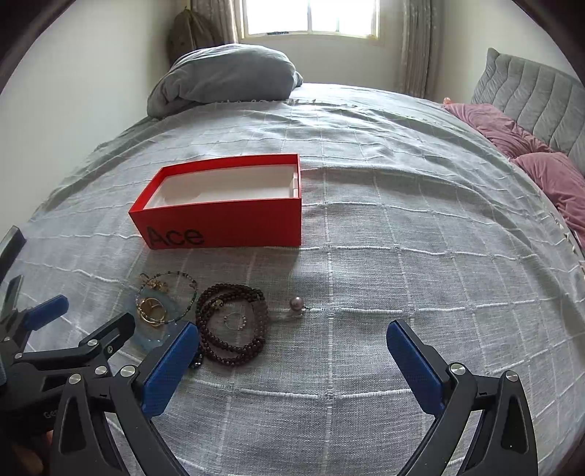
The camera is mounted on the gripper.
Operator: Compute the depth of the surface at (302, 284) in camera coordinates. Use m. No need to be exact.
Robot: 0.19 meters
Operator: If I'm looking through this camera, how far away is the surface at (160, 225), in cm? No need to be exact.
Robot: 20 centimeters
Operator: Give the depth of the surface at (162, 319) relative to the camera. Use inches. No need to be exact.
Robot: 7 inches
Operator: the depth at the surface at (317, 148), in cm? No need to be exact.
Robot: 37 centimeters
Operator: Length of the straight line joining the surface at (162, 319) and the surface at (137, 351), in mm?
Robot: 40 millimeters
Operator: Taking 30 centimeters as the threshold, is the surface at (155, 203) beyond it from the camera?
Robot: No
